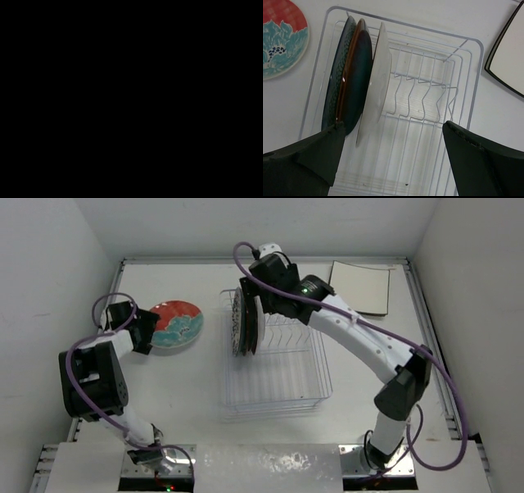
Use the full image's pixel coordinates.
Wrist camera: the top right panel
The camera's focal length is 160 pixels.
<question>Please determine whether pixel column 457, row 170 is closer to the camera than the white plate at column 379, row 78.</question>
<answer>yes</answer>
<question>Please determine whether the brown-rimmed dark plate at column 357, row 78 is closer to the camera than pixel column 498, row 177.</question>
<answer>no</answer>
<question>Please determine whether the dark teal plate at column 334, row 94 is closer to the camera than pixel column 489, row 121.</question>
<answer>yes</answer>
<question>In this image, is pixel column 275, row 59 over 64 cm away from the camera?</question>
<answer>no</answer>
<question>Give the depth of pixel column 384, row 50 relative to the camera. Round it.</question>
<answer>approximately 21 cm</answer>
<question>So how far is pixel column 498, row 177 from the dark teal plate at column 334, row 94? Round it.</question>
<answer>approximately 17 cm</answer>
